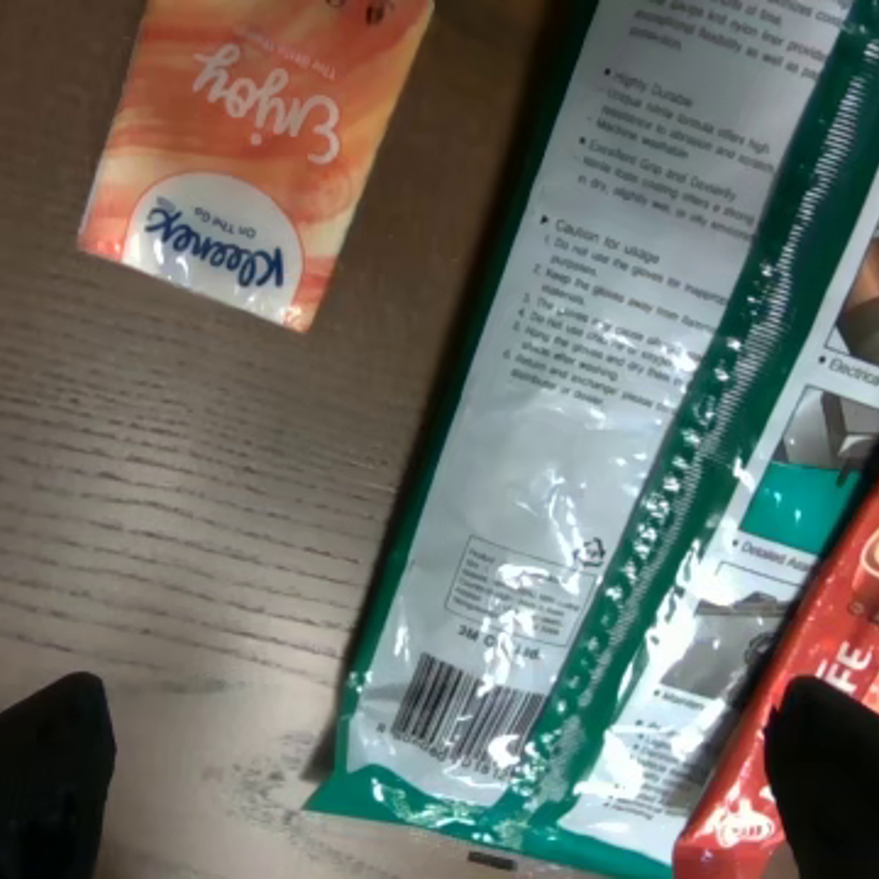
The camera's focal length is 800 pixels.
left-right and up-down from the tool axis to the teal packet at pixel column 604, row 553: Right 44 mm, then down 41 mm
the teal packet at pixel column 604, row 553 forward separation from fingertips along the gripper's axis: 97 mm
